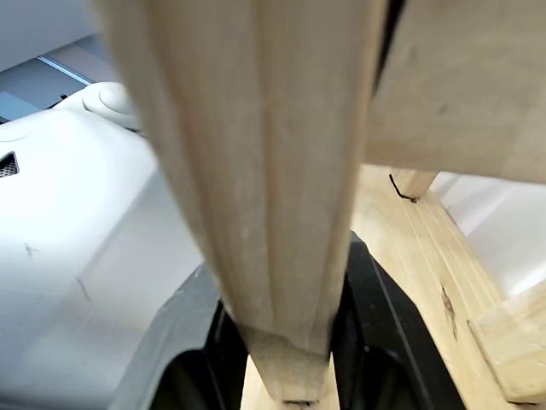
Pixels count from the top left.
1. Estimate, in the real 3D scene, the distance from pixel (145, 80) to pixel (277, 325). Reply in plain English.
Pixel (277, 325) lies at a distance from pixel (145, 80) of about 54 mm.
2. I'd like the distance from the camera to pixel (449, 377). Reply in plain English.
Looking through the camera, pixel (449, 377) is about 48 mm away.
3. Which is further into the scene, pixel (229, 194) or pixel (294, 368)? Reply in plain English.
Depth comparison of pixel (229, 194) and pixel (294, 368): the farther is pixel (294, 368).
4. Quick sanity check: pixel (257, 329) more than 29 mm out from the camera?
yes
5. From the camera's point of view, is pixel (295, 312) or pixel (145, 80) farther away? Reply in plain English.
Seen from the camera, of pixel (145, 80) and pixel (295, 312) the further one is pixel (295, 312).
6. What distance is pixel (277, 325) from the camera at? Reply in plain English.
The distance from the camera to pixel (277, 325) comes out to 61 mm.
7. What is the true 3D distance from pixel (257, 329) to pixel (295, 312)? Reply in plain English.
In the real scene, pixel (257, 329) and pixel (295, 312) are separated by 12 mm, point to point.
